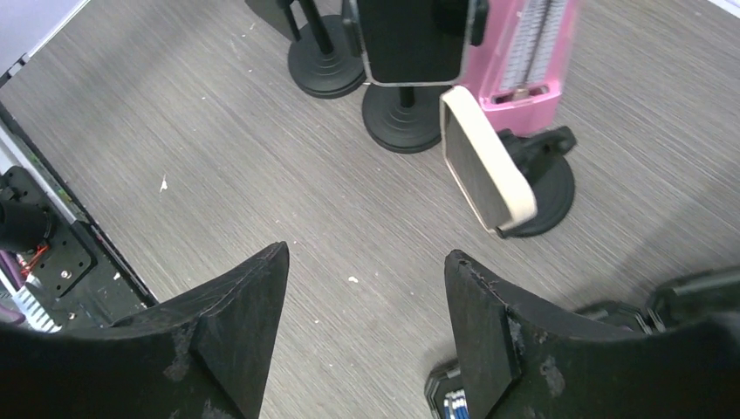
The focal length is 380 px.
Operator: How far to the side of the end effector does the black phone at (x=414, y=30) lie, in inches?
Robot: Close to 1.2 inches to the right.
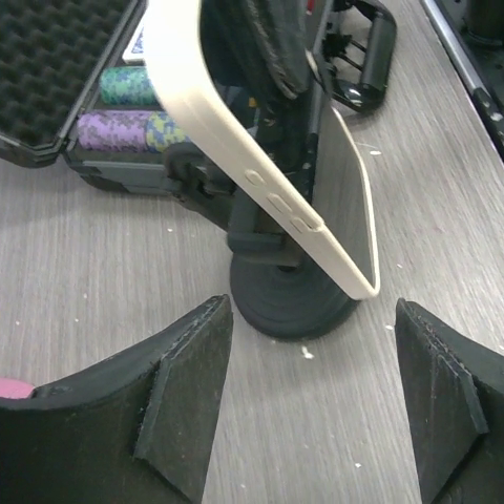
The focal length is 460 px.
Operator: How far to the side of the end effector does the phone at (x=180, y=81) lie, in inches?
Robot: Close to 0.9 inches to the left.
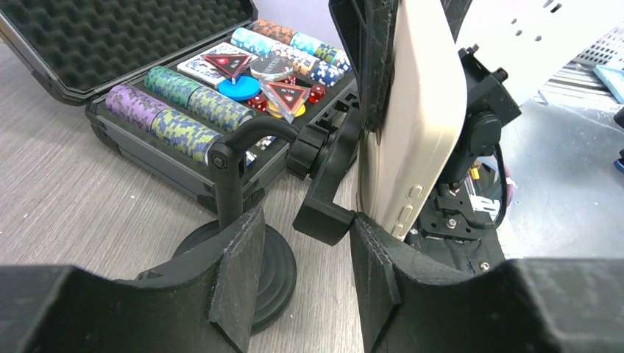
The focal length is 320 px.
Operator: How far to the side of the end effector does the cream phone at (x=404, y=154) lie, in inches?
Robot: Close to 1.2 inches to the right.
